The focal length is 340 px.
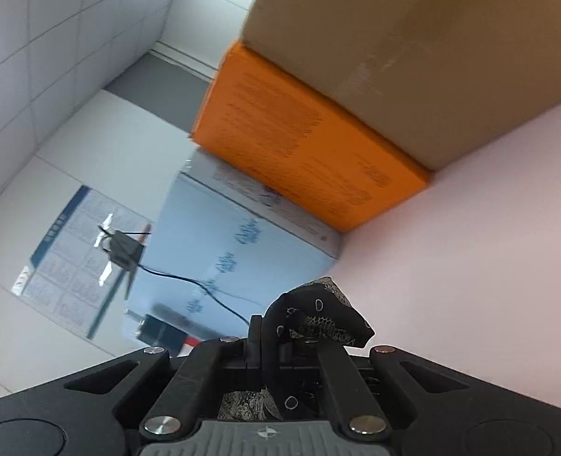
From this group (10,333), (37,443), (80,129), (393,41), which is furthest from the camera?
(80,129)

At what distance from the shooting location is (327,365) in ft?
0.268

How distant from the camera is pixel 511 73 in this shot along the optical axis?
0.237 meters

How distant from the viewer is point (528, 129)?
26.9 centimetres

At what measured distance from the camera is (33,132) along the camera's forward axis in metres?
2.540

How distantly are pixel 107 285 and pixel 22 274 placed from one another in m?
0.755

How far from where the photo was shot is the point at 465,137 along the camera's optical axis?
1.068 feet

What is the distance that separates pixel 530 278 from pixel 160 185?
3262 mm

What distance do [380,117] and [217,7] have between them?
422.0 cm

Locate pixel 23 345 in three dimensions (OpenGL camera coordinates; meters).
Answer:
(-1.948, -0.873, -2.033)

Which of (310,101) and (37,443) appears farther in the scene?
(310,101)

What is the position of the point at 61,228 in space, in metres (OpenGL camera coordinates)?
(-1.859, 0.009, -2.581)

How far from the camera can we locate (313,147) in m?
0.425

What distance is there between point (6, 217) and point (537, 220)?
3.346 m

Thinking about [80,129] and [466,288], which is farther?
[80,129]

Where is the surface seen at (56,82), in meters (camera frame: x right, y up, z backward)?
(-1.988, 1.335, -2.493)

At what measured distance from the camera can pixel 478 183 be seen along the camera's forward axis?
0.318 meters

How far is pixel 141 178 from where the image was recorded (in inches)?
122.42

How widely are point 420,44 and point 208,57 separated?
175.85 inches

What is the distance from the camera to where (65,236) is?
101.25 inches

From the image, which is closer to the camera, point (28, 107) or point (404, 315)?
point (404, 315)

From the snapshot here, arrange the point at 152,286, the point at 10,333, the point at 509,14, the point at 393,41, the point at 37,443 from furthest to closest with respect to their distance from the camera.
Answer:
the point at 10,333, the point at 152,286, the point at 393,41, the point at 509,14, the point at 37,443

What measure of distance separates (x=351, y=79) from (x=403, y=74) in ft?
0.178
